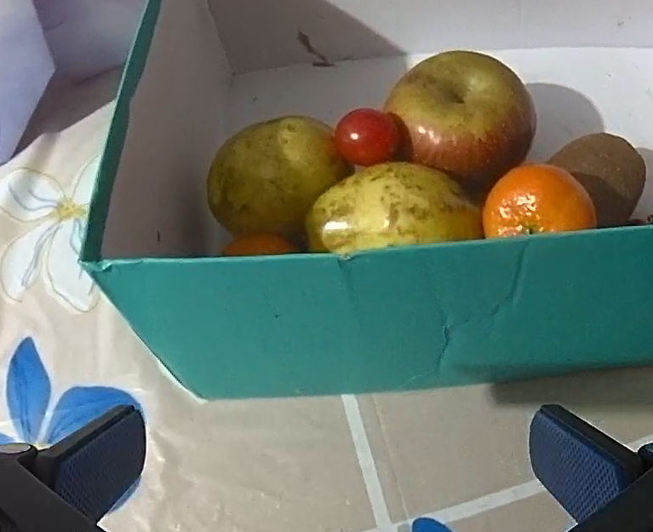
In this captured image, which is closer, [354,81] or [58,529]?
[58,529]

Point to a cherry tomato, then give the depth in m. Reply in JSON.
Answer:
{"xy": [364, 135], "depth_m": 0.252}

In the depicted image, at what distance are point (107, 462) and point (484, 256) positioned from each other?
0.344 feet

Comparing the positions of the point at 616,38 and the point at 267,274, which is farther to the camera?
the point at 616,38

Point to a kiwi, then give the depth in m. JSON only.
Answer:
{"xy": [602, 175], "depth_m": 0.244}

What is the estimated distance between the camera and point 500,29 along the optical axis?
0.335 m

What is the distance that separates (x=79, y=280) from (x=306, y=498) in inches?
6.26

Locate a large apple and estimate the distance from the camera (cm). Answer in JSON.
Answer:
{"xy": [461, 112], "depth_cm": 25.1}

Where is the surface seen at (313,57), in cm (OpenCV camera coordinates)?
(-0.8, -12.0, 35.5)

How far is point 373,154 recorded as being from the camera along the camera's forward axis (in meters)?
0.253

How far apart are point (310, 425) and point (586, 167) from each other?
0.155m

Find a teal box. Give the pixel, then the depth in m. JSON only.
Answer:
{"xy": [503, 309], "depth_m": 0.189}

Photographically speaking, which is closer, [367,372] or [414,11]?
[367,372]

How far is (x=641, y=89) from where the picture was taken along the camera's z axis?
319 mm

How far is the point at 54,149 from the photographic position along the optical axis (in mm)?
358

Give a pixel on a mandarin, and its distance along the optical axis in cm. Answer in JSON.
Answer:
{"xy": [537, 200], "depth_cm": 21.7}

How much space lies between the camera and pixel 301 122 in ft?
0.845

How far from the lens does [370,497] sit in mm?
232

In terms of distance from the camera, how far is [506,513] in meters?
0.221

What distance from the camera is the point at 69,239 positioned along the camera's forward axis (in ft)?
1.049

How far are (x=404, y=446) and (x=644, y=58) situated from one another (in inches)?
10.50

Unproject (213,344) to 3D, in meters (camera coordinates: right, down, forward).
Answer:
(-0.038, 0.026, 0.211)
